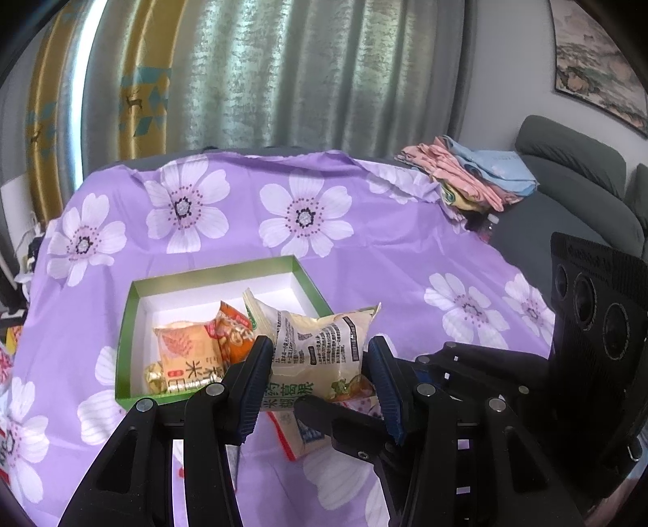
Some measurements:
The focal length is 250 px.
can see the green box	Yes
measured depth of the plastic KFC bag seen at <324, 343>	Not visible
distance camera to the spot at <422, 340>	37.4 centimeters
